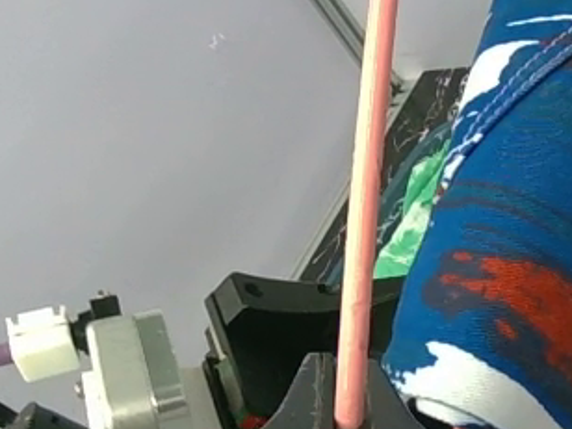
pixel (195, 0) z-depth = 102.7 cm
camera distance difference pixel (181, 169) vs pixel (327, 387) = 91.7 cm
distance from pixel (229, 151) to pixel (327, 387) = 97.3 cm
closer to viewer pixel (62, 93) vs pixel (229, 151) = pixel (62, 93)
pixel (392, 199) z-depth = 94.0 cm
